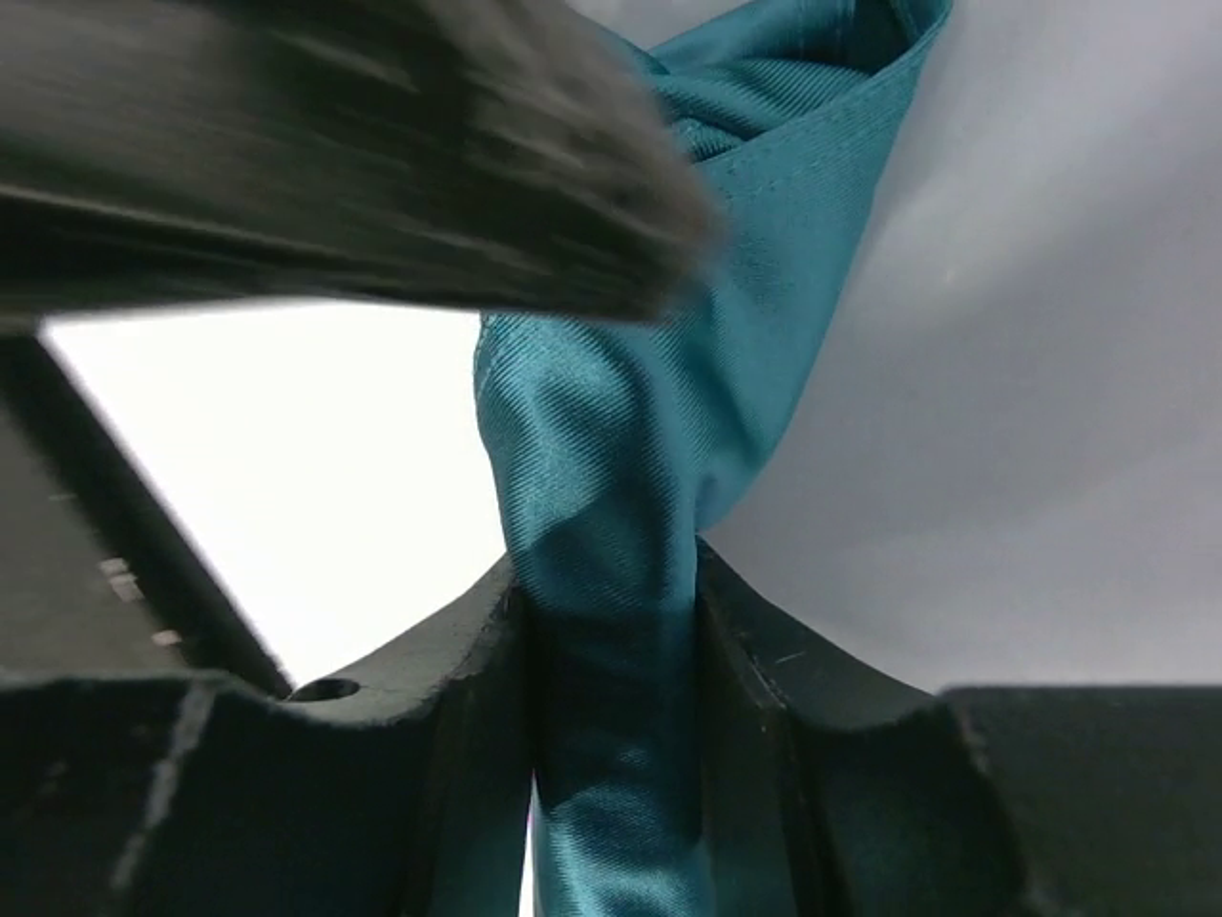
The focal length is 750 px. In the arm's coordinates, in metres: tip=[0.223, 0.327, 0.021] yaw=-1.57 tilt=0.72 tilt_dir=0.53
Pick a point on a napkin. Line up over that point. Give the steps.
Napkin: pixel (764, 172)
Going straight down, the gripper lands at: (629, 534)
Offset right in the picture ≈ 0.032 m
Offset up in the picture ≈ 0.067 m
Picture right, in the arm's axes = (cos(yaw), sin(yaw)) = (cos(-1.57), sin(-1.57)) = (0.001, -1.000)
Picture up, in the arm's axes = (-sin(yaw), cos(yaw)) = (1.000, 0.001)
Move = offset right × picture right + offset up × picture up = 0.032 × (0.001, -1.000) + 0.067 × (1.000, 0.001) = (0.067, -0.032) m
New position = tip + move = (0.223, 0.327) + (0.067, -0.032) = (0.290, 0.295) m
Length of the move = √(0.067² + (-0.032)²) = 0.074 m
Lined up before moving (within 0.02 m)? 0.074 ≥ 0.02, so no
